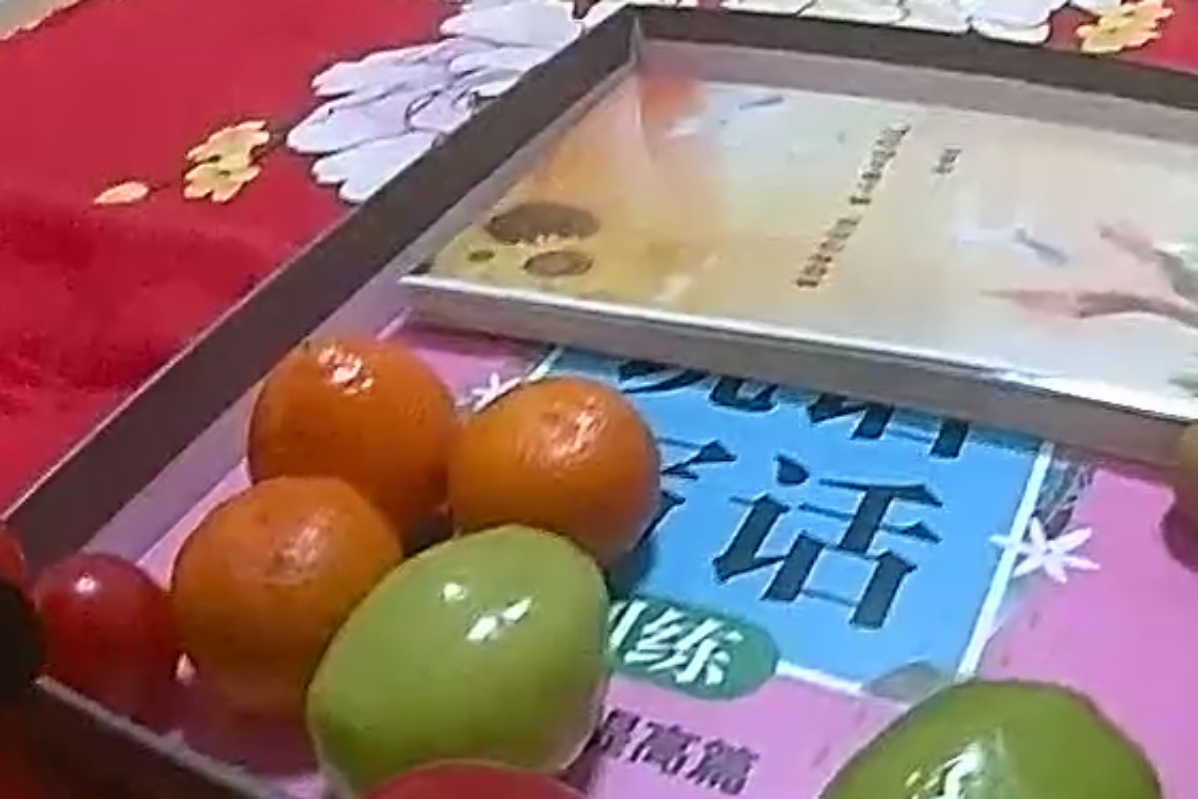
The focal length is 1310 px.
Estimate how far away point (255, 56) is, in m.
0.476
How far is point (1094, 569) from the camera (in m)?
0.223
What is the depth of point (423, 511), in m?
0.246
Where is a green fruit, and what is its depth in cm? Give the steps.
Position in the image: (477, 646)
Edges: (313, 679), (602, 638)
Size in the image = √((602 - 313)² + (679 - 638)²) = 292 px
True size ≈ 4.3 cm
Distance = focal length × true size / size in the image = 1310 × 4.3 / 292 = 19.3 cm
